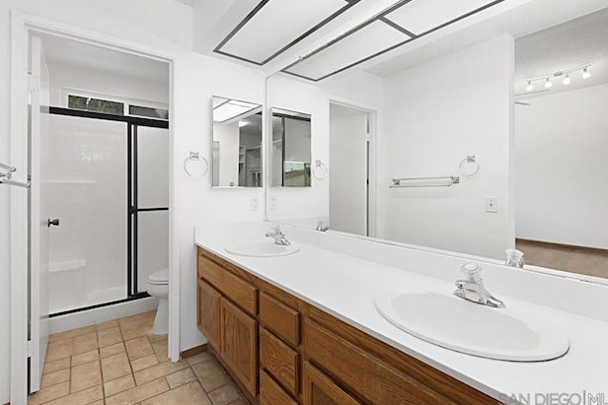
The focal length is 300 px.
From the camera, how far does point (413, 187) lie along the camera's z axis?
141 centimetres

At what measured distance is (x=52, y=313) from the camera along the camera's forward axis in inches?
105

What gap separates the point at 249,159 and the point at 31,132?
131 cm

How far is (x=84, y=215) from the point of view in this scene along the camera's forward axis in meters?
2.99

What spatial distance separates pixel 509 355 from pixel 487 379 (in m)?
0.12

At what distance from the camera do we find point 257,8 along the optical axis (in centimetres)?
164

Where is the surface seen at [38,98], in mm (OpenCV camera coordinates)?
(-1604, -634, 1813)

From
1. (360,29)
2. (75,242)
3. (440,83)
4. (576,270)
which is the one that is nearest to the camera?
(576,270)

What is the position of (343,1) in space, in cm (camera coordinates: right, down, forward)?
(21, -106, 154)

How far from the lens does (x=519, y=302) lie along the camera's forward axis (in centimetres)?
102

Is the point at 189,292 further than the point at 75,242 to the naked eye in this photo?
No

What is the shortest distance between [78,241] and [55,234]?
0.64 ft

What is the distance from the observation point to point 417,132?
139 cm

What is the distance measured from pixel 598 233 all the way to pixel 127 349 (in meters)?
2.87

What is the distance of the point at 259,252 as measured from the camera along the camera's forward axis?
6.69ft

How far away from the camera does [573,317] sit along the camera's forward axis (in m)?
0.89

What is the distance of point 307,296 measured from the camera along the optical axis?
109cm

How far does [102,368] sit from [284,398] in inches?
62.5

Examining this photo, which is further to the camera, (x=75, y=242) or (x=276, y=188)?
(x=75, y=242)

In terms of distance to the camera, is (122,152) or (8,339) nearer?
(8,339)

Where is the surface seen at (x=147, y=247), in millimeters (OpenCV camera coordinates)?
(-1678, 487, 3205)

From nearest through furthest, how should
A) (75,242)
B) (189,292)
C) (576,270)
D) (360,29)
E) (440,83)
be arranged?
(576,270)
(440,83)
(360,29)
(189,292)
(75,242)

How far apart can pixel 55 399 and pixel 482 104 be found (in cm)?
272
